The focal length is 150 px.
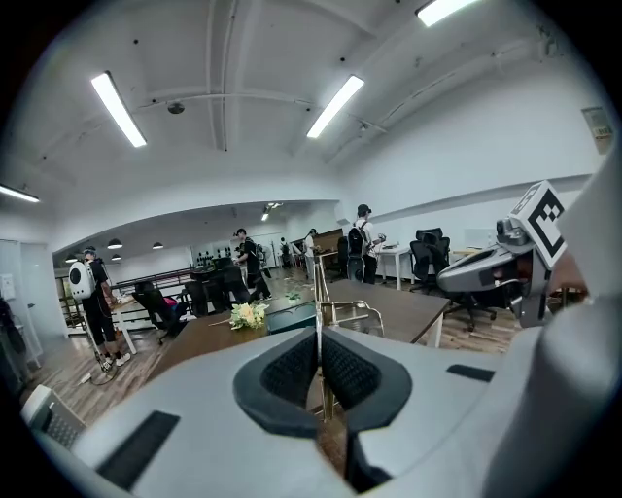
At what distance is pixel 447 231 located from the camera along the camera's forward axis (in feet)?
5.953

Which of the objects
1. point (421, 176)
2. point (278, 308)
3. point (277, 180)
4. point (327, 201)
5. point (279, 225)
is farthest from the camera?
point (279, 225)

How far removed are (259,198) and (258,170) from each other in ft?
2.122

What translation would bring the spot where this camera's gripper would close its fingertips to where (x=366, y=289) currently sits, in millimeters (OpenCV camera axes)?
(337, 194, 787)

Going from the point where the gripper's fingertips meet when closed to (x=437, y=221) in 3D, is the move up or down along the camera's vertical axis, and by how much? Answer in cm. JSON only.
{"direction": "up", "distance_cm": 53.6}

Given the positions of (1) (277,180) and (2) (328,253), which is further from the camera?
(2) (328,253)

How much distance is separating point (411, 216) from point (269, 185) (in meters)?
2.868

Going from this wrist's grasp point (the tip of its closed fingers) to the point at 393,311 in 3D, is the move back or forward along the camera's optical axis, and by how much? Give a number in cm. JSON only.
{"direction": "forward", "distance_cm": 44.8}

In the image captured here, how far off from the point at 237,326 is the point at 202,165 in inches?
128.64

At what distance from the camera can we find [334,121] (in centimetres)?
214.6

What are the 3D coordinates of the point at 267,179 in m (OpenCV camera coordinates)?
(-0.976, -1.534, 2.872)

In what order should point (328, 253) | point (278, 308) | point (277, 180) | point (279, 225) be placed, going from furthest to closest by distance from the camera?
1. point (279, 225)
2. point (328, 253)
3. point (277, 180)
4. point (278, 308)

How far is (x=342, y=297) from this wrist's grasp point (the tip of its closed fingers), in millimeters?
788

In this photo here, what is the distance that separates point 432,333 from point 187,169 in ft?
13.182

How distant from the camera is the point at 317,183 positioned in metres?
3.347

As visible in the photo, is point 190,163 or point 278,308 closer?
point 278,308

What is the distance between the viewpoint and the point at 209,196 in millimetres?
2388

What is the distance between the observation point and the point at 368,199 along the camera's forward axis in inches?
116.72

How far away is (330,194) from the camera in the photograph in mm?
3505

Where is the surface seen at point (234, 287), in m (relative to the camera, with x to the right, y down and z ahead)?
(-1.128, 0.523, 1.921)

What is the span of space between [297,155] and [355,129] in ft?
4.732

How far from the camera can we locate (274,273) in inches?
212.96

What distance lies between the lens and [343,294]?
2.920 ft

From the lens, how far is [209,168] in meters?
2.357

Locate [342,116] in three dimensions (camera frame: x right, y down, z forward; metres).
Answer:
(0.517, -2.393, 2.025)

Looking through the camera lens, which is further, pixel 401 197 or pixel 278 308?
pixel 401 197

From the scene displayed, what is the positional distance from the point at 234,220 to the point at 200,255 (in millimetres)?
1616
